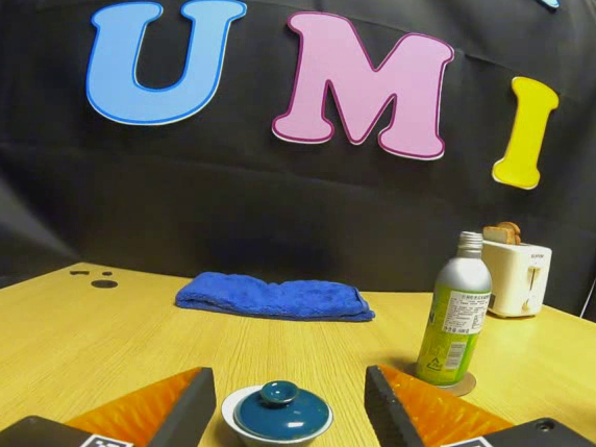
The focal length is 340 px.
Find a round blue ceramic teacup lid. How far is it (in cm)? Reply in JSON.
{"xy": [282, 413], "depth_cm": 18.9}
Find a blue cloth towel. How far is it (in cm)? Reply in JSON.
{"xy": [223, 293], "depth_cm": 60.0}
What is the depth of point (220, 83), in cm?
62.5
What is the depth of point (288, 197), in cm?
70.0
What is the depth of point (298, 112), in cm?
65.6
